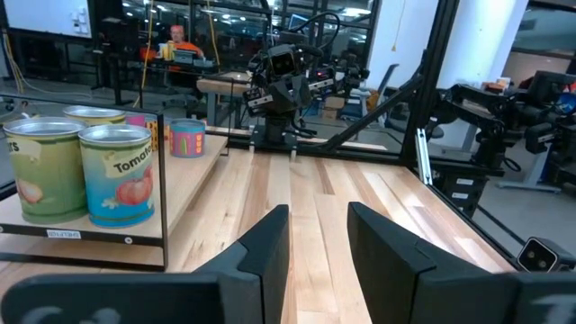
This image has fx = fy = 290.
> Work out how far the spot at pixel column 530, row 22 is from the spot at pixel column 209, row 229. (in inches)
159.3 inches
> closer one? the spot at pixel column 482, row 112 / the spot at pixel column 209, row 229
the spot at pixel column 209, row 229
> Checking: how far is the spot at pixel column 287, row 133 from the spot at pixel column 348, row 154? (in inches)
7.0 inches
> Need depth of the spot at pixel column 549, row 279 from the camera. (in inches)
1.4 inches
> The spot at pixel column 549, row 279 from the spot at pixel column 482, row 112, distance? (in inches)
38.8 inches
